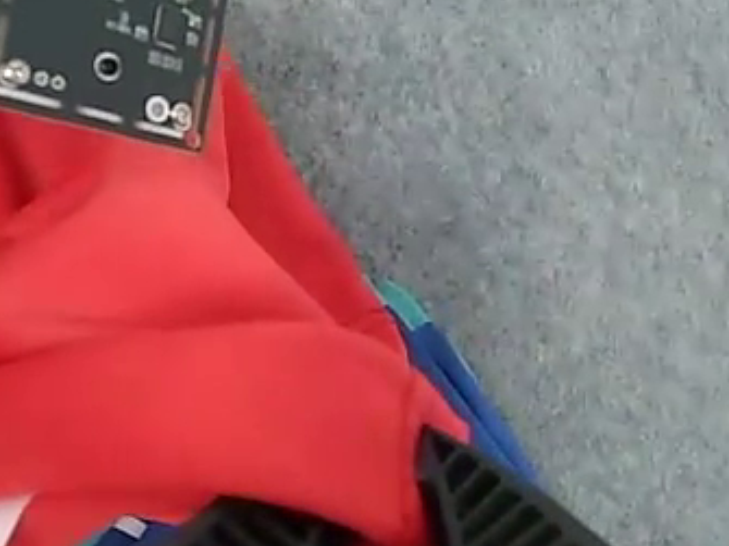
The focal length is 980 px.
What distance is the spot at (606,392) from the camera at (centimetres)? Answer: 41.4 cm
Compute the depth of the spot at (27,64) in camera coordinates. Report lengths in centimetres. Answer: 15.1 cm
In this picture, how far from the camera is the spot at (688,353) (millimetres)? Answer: 441 mm
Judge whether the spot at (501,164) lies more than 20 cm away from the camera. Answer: yep
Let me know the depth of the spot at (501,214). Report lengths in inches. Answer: 15.0 in
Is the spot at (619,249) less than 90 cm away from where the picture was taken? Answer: yep
